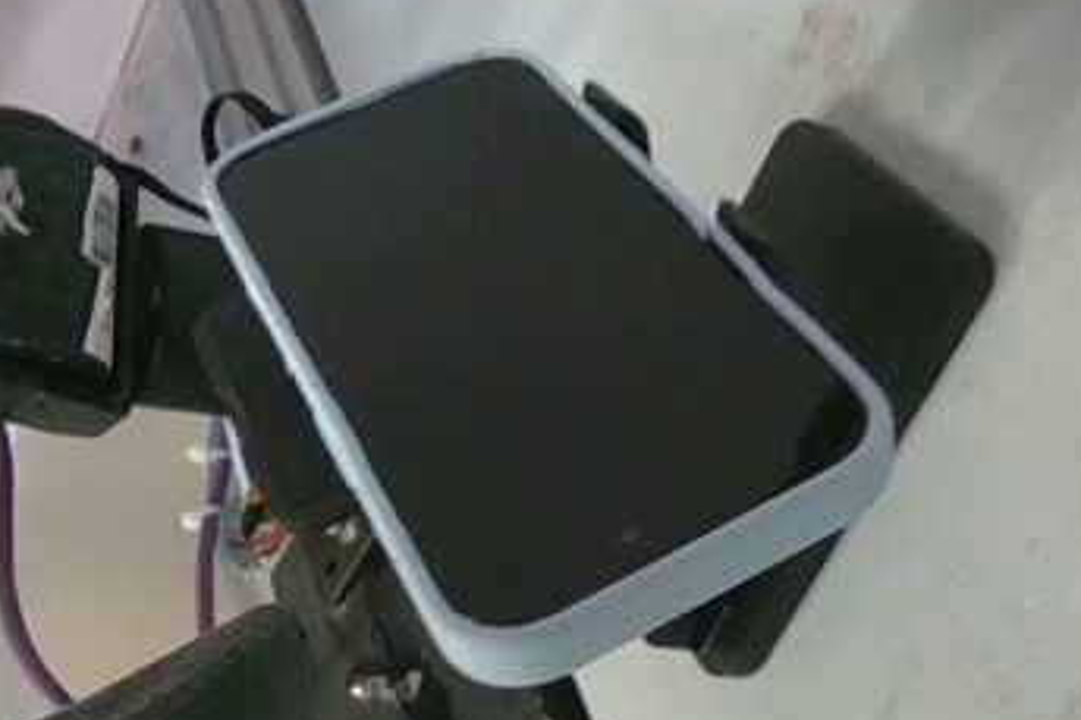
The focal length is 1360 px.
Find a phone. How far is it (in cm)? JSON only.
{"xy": [601, 422], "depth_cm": 20.7}
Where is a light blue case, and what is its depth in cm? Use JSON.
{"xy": [516, 658], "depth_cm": 18.4}
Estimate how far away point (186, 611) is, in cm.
58.0
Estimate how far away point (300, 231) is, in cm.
25.3
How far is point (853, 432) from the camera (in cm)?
20.0
